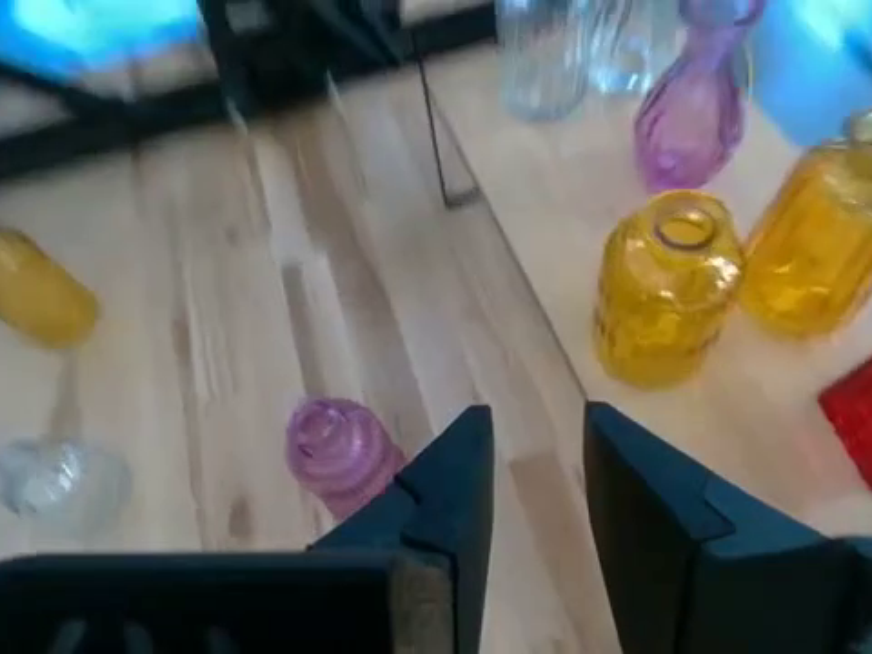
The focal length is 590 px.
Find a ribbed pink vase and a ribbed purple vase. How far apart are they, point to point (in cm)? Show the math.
Ribbed pink vase: pixel (346, 460), depth ≈ 34.0 cm
Ribbed purple vase: pixel (687, 124), depth ≈ 32.5 cm
Difference across the image ≈ 27.0 cm
Depth difference = 34.0 − 32.5 = 1.5 cm
Total distance = √(difference across the image² + depth difference²) = √(27.0² + 1.5²) = 27.0 cm
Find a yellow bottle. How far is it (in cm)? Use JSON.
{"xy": [842, 218], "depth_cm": 24.5}
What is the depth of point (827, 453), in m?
0.278
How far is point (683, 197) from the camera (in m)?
0.247
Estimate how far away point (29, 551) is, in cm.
42.8
